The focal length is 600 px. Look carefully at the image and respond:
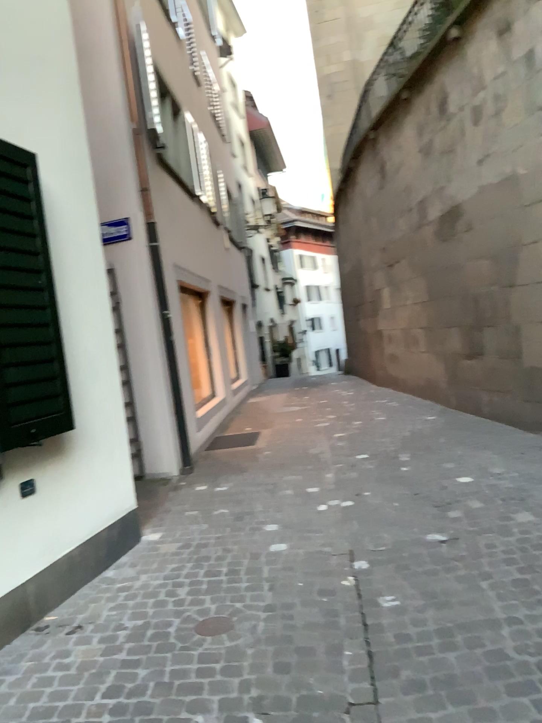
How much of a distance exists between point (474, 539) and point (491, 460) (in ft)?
5.02

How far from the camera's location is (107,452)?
386 cm

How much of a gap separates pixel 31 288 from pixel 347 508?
8.39ft

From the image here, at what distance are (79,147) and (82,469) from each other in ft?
6.73

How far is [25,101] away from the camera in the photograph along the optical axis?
134 inches

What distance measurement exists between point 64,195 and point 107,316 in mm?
822

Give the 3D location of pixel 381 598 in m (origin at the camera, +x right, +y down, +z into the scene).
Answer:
(0.54, 1.18, 2.91)

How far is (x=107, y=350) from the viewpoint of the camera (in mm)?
4020

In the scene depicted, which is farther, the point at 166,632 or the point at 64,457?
the point at 64,457

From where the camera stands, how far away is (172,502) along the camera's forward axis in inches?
189

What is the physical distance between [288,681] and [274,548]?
136cm

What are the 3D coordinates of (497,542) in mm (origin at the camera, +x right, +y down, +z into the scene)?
(1249, 1037, 3324)

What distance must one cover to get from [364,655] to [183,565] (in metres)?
1.41

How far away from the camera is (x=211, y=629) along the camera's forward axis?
2.76 meters

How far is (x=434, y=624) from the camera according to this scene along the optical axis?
2.62m

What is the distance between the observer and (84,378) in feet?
12.1

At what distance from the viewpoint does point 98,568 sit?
3.55m

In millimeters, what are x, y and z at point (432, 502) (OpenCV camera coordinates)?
(1100, 1010, 4098)

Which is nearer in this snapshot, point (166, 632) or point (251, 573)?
point (166, 632)

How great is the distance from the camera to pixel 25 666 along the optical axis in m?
2.56
